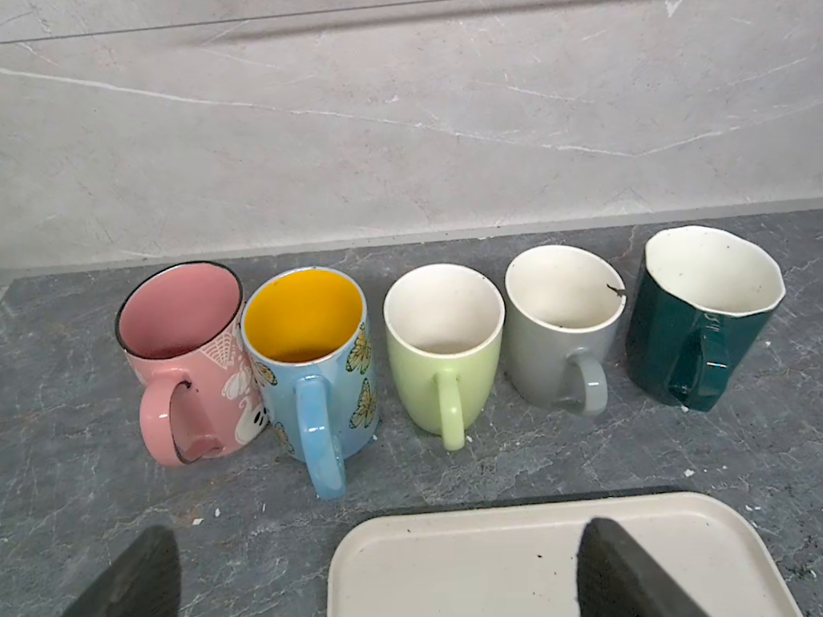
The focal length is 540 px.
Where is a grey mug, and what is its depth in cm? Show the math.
Position in the image: (563, 284)
Edge pixels: (543, 406), (573, 247)
Size in pixels = √((573 − 543)² + (406 − 247)²) = 162 px
Actual size ≈ 11.4 cm
Distance = focal length × actual size / size in pixels = 540 × 11.4 / 162 = 38.0 cm
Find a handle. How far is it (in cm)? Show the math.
Position in the image: (323, 457)
Edge pixels: (304, 377), (331, 498)
Size in pixels = √((331 − 304)² + (498 − 377)²) = 124 px
Actual size ≈ 7.3 cm
Distance = focal length × actual size / size in pixels = 540 × 7.3 / 124 = 31.8 cm
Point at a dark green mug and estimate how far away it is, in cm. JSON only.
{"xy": [712, 287], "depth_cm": 40.1}
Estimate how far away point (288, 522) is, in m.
0.376
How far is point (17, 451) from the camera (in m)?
0.435
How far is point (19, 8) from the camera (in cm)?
46.5
